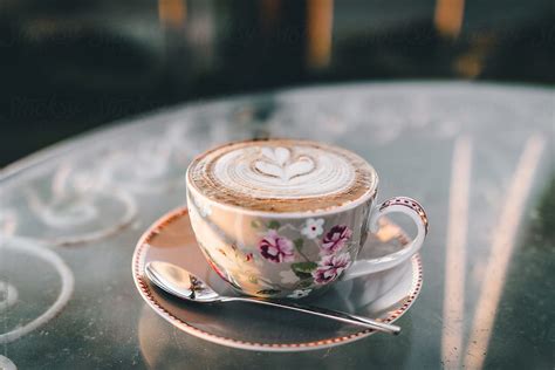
How wide is the cup handle seen at [399, 254] where the fingers would close on it? Answer in metres.
Answer:
0.029
Whats the length of the floral saucer seen at [271, 320]
Answer in metres.
Answer:
0.140
Check which is bigger: the floral teacup seen at [289, 217] or the cup handle seen at [399, 254].
Answer:
floral teacup
